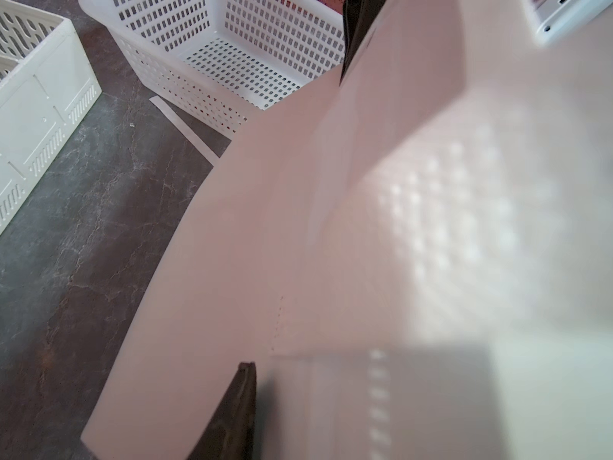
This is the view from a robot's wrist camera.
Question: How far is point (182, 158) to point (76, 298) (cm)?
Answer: 19.3 centimetres.

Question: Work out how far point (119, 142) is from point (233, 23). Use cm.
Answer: 29.3 centimetres.

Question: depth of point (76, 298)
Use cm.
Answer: 24.0 centimetres.

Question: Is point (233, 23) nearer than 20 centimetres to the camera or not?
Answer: No.

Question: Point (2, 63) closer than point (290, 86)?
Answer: Yes.

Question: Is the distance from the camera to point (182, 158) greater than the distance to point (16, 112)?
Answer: Yes.

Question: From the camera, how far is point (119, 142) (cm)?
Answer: 32.4 centimetres.

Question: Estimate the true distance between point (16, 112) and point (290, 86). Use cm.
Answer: 36.2 centimetres.

